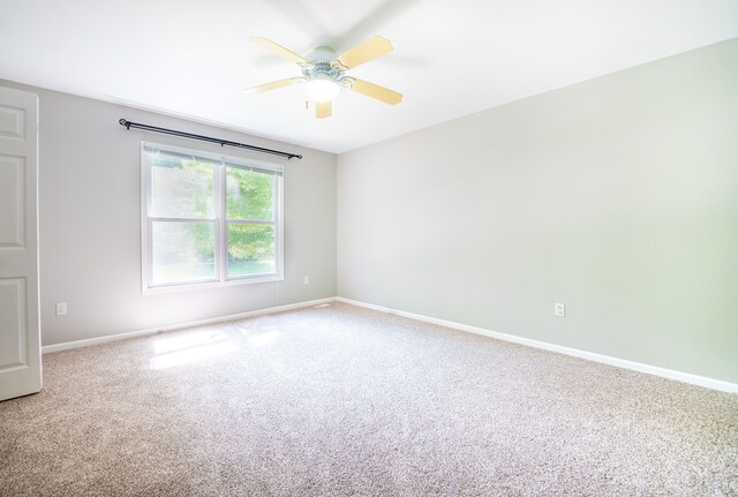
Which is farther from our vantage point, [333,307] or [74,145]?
[333,307]

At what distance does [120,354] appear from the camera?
9.30 feet

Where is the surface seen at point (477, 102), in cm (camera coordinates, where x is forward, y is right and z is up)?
(318, 111, 150)

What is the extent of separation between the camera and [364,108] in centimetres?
334

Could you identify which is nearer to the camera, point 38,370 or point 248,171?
point 38,370

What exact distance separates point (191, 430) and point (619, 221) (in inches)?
135

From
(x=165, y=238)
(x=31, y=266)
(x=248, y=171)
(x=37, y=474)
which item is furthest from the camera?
(x=248, y=171)

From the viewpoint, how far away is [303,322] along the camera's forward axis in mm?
3908

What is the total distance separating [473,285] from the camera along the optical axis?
3.52 metres

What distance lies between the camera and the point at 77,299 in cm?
302

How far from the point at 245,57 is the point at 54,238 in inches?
97.4

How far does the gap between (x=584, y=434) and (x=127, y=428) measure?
2.55 m

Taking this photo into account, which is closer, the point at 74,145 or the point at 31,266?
the point at 31,266

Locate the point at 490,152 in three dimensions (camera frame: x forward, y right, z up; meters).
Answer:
(3.35, 1.31, 1.03)

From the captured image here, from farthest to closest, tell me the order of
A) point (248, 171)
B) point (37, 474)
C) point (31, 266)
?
point (248, 171), point (31, 266), point (37, 474)

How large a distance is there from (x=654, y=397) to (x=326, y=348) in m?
2.51

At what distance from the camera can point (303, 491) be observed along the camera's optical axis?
4.33ft

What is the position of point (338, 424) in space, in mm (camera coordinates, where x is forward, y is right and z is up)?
(1799, -177, -1020)

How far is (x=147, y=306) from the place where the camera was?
3.40 metres

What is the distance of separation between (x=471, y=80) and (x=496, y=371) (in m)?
2.48

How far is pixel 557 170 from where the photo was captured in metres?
2.91

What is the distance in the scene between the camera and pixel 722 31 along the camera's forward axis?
6.79 ft

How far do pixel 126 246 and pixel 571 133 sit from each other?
452 cm
